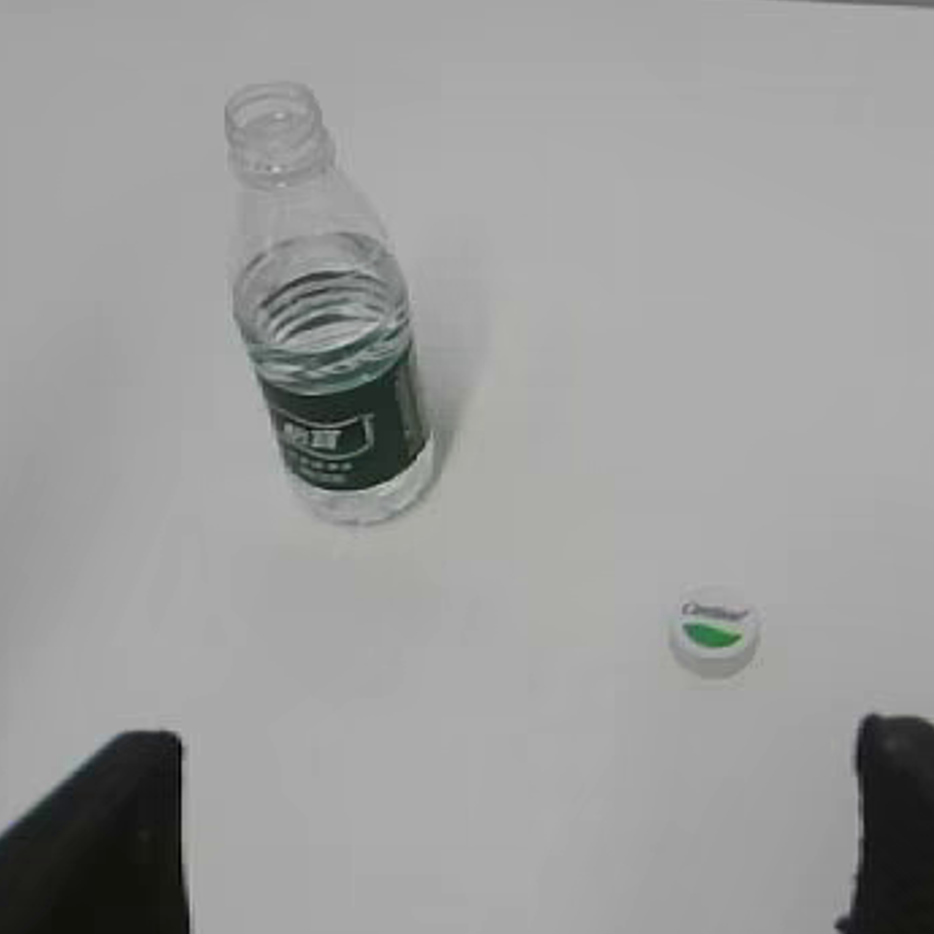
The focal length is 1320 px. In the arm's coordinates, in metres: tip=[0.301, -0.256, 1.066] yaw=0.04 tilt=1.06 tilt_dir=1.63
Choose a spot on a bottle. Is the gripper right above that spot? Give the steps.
Bottle: at (320, 291)
Going straight down, the gripper lands: below the image
Error right in the image ≈ -0.069 m
Error up in the image ≈ 0.286 m
Image right, in the arm's axes = (cos(yaw), sin(yaw)) = (cos(0.04), sin(0.04)) = (0.999, 0.040)
Image up, in the arm's axes = (-sin(yaw), cos(yaw)) = (-0.040, 0.999)
Move = error right × image right + error up × image up = -0.069 × (0.999, 0.040) + 0.286 × (-0.040, 0.999) = (-0.080, 0.283) m
Target = tip + move = (0.301, -0.256) + (-0.080, 0.283) = (0.221, 0.027) m
Distance to move = √((-0.080)² + 0.283²) = 0.294 m
Lined up (within 0.02 m)? 0.294 ≥ 0.02, so no
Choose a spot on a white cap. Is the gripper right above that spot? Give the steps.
White cap: at (718, 629)
Going straight down, the gripper lands: below the image
Error right in the image ≈ 0.067 m
Error up in the image ≈ 0.208 m
Image right, in the arm's axes = (cos(yaw), sin(yaw)) = (cos(0.04), sin(0.04)) = (0.999, 0.040)
Image up, in the arm's axes = (-sin(yaw), cos(yaw)) = (-0.040, 0.999)
Move = error right × image right + error up × image up = 0.067 × (0.999, 0.040) + 0.208 × (-0.040, 0.999) = (0.059, 0.210) m
Target = tip + move = (0.301, -0.256) + (0.059, 0.210) = (0.360, -0.046) m
Distance to move = √(0.059² + 0.210²) = 0.218 m
Lined up (within 0.02 m)? 0.218 ≥ 0.02, so no
